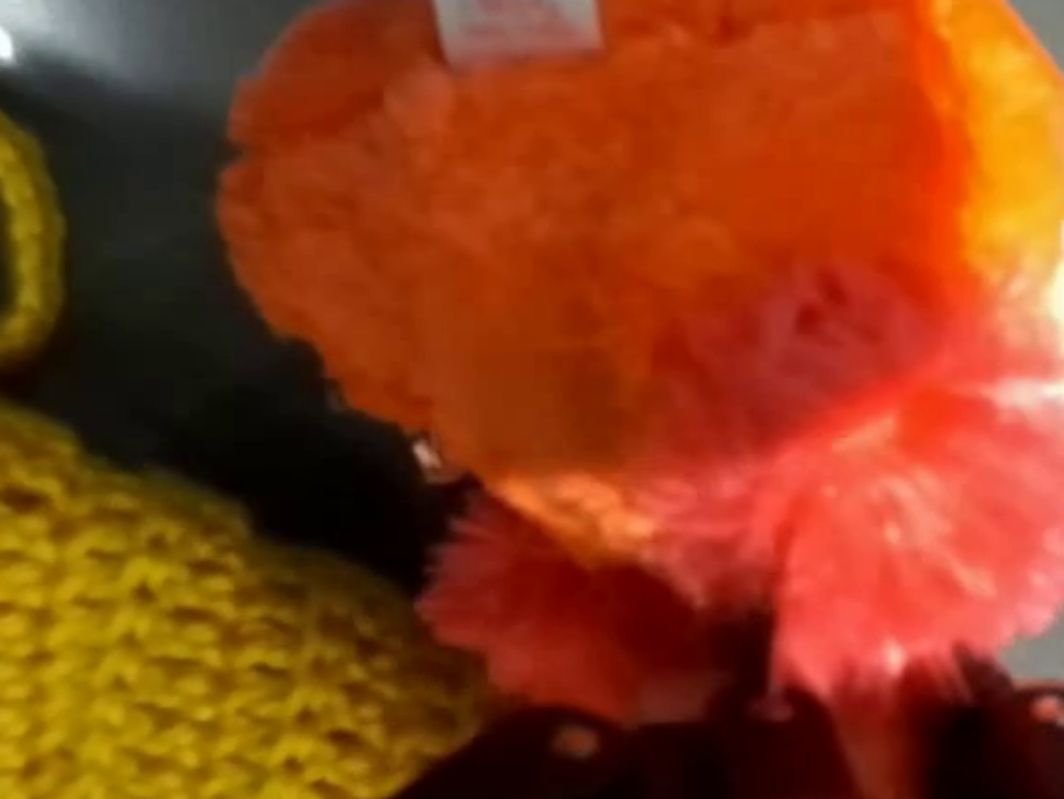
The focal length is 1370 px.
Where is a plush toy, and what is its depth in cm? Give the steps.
Position in the image: (672, 262)
Endpoints: (602, 11), (809, 689)
Size in the image = √((809 - 602)² + (689 - 11)²) = 709 px
True size ≈ 6.7 cm
Depth = focal length × true size / size in the image = 1370 × 6.7 / 709 = 12.9 cm
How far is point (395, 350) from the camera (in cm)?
13.6
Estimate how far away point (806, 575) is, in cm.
12.8
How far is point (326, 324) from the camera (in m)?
0.14
